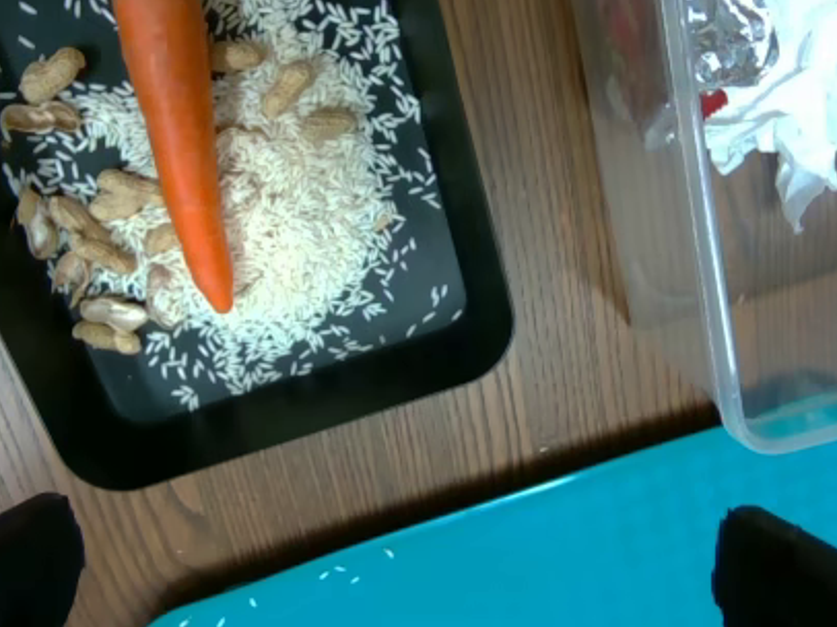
From the fingertips, the distance to the carrot comes to 206 mm.
Relative to the gripper, the black tray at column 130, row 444 is on the left.
The along-axis distance from the fingertips to the black tray works out to 161 mm.
